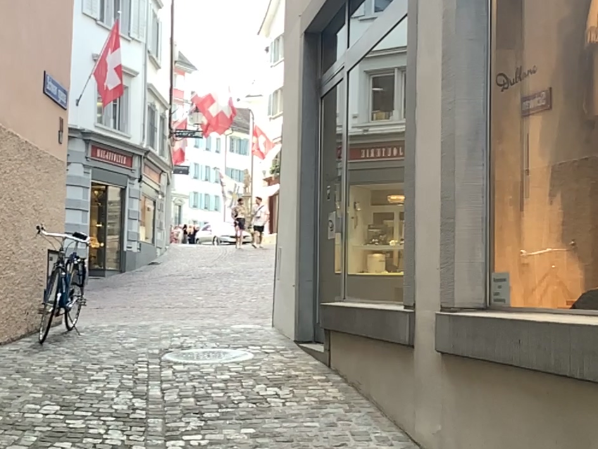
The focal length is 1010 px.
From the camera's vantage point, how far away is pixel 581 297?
4536 millimetres

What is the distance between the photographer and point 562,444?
345 centimetres

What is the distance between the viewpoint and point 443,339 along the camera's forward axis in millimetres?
4631

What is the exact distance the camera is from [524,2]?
4.76 meters

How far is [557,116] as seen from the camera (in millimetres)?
4789

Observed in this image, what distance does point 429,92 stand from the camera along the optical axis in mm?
4830

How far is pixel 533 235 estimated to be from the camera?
472 centimetres
